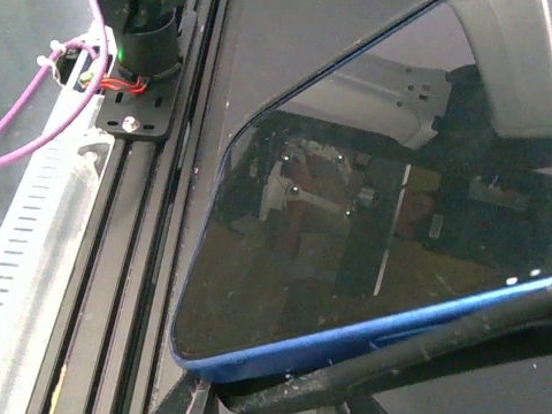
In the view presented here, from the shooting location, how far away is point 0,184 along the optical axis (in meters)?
0.392

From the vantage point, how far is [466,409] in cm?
31.9

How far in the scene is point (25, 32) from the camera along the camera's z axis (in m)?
0.508

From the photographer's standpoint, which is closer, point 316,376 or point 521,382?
point 316,376

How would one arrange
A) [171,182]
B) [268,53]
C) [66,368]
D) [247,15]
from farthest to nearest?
[247,15] → [268,53] → [171,182] → [66,368]

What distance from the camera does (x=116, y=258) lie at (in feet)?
1.187

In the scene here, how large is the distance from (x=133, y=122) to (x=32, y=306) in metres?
0.190

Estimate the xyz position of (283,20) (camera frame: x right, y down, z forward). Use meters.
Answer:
(0.008, -0.226, 0.557)

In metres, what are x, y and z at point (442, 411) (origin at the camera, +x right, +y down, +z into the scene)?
(0.118, 0.145, 0.317)

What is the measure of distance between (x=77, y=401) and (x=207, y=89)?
325mm

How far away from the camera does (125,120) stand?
427mm

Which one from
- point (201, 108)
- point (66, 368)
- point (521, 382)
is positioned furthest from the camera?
point (201, 108)

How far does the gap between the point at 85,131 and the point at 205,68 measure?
0.150 metres

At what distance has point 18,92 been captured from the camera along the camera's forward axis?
0.456 m

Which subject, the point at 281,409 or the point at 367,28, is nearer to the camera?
the point at 281,409

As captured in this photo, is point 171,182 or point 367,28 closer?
point 171,182

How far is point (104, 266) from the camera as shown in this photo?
35.7 cm

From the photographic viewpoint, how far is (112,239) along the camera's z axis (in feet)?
1.213

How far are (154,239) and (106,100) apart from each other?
162mm

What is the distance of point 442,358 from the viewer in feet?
0.202

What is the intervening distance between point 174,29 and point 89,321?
0.282 m

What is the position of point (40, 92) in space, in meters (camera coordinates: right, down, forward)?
(-0.243, -0.118, 0.458)

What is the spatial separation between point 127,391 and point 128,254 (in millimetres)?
108
